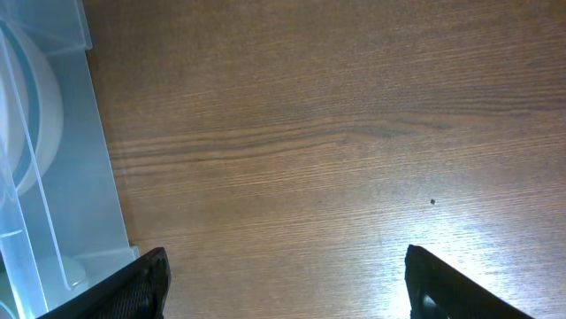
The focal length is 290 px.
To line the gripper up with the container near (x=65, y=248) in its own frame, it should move 9 inches to the left and 6 inches down.
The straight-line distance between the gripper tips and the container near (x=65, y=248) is 12 inches.
